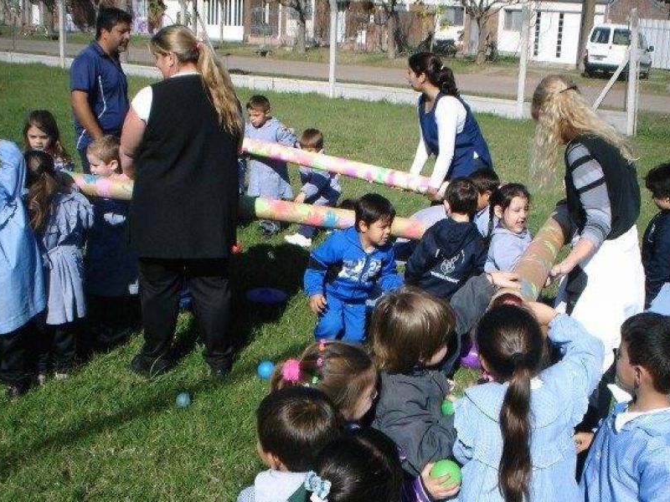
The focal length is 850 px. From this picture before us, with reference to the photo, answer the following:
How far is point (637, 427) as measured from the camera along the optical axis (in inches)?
124

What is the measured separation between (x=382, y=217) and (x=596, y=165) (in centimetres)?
170

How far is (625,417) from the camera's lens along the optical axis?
320cm

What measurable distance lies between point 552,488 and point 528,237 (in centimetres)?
296

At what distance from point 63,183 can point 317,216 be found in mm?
1646

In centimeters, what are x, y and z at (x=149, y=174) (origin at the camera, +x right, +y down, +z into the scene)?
(-103, -43, 472)

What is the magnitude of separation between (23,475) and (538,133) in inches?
121

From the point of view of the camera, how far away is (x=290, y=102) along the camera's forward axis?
19.9 metres

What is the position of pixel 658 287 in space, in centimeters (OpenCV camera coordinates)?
(206, 23, 541)

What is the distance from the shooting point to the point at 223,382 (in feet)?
17.2

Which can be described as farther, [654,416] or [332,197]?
[332,197]

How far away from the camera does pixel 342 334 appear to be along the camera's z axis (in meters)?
5.88

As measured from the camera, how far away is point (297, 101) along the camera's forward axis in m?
20.1

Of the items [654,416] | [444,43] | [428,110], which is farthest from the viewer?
[444,43]

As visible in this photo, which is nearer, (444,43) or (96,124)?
(96,124)

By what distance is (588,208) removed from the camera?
4031 mm

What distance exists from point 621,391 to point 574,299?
519 millimetres

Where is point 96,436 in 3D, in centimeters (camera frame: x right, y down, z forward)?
(-130, 101, 461)

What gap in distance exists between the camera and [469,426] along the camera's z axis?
10.4 ft

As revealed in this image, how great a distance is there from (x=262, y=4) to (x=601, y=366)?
5148cm

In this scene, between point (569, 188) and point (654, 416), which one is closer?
point (654, 416)

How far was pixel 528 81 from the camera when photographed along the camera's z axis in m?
32.2

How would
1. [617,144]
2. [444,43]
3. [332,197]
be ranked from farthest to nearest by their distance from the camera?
[444,43], [332,197], [617,144]
